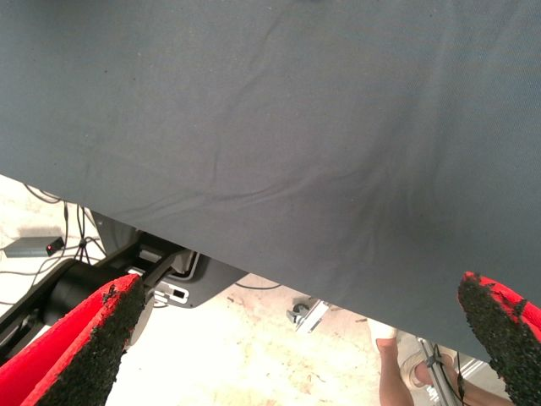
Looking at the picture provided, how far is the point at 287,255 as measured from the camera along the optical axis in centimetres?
33.4

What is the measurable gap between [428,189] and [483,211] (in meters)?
0.055

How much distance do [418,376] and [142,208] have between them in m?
1.210

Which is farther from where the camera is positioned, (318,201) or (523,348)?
(318,201)

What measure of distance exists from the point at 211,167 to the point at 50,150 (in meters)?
0.165

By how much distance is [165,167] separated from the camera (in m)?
0.313

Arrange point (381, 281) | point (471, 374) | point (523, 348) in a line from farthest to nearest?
point (471, 374)
point (381, 281)
point (523, 348)

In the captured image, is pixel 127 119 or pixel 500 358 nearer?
pixel 500 358

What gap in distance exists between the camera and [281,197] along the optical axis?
31.3cm

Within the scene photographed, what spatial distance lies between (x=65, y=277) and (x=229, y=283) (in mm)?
559

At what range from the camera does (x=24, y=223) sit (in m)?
1.431

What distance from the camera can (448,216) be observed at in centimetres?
30.2

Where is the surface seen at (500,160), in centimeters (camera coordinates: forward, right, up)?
(27.8, 19.5, 3.3)

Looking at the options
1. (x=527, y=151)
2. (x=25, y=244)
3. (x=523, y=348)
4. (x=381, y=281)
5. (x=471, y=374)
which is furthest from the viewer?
(x=25, y=244)

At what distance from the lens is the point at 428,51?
0.256 m

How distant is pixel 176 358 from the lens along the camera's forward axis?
5.190ft

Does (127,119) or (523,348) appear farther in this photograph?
(127,119)

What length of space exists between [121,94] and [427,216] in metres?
0.304

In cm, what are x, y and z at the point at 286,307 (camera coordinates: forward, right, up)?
(143.0, 5.0, -48.1)

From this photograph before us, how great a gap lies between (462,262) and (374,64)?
0.208m

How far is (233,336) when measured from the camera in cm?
151.5

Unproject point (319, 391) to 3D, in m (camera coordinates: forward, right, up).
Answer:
(1.572, 0.216, -0.941)

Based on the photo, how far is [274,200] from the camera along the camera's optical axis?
0.315m
